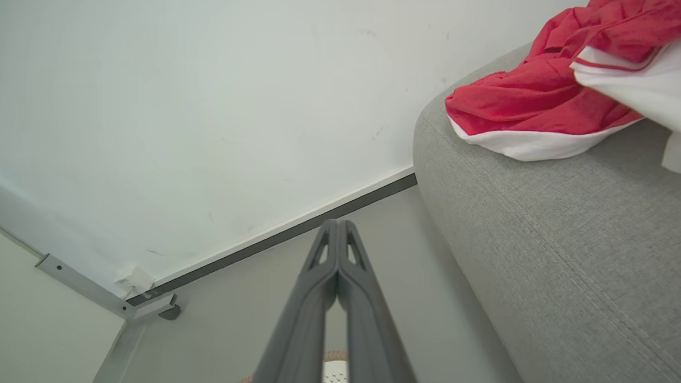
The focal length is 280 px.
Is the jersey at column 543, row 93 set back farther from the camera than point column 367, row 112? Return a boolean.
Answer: False
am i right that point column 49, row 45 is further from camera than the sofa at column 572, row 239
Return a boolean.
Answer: True
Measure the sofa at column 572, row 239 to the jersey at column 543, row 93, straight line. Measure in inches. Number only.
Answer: 4.8
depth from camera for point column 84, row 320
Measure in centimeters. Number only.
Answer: 71.3
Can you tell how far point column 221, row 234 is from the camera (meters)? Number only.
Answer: 0.866
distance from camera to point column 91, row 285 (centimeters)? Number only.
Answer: 75.6
